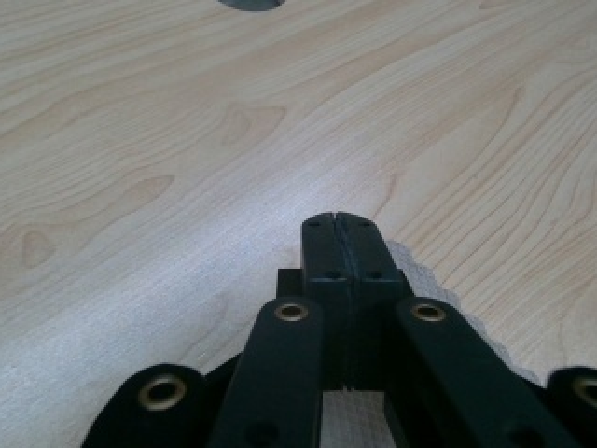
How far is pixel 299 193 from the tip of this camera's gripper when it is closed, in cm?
7.3

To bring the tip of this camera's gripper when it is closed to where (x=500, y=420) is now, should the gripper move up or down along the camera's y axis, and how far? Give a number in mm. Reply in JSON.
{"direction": "down", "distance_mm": 17}

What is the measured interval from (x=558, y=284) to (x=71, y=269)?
8.07 inches

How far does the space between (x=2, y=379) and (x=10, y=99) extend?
0.402ft

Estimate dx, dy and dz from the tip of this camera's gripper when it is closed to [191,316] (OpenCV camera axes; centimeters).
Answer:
(-4.8, 2.7, 3.6)

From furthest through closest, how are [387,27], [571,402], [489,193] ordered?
[387,27] > [489,193] > [571,402]

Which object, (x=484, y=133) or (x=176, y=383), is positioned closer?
(x=176, y=383)

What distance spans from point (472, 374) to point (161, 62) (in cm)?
20.4

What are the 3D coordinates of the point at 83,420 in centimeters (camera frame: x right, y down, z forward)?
(-7.0, 6.4, 12.9)

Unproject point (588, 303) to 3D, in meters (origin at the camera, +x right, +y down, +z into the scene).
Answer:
(0.129, 0.035, 0.180)

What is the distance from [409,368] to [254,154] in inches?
5.46

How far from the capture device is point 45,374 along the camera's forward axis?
0.133 m

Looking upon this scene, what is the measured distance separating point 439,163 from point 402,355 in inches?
6.02

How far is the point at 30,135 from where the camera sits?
174mm

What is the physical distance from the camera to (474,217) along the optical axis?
19.2 cm

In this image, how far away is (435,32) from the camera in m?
0.254

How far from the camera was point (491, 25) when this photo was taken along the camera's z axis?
0.268 m

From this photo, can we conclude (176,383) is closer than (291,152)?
Yes

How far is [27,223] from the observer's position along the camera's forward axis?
156 millimetres

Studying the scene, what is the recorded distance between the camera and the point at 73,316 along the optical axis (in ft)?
0.469

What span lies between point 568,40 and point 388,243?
0.218 m

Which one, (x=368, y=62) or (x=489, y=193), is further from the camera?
(x=368, y=62)

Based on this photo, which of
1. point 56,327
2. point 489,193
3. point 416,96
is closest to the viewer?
point 56,327

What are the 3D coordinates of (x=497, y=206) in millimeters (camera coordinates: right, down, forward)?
(97, -9, 197)

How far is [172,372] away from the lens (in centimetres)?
6.2

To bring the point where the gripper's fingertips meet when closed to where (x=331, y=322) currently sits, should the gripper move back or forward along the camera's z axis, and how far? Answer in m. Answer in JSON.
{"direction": "back", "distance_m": 0.030}

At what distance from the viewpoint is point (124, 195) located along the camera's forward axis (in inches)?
6.61
